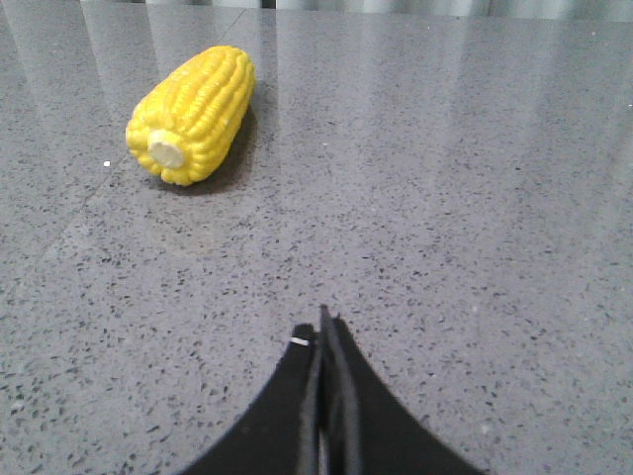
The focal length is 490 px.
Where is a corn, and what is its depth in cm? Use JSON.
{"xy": [181, 131], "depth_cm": 24.2}
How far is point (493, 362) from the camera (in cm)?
17.5
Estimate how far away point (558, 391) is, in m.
0.17
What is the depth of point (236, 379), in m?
0.17
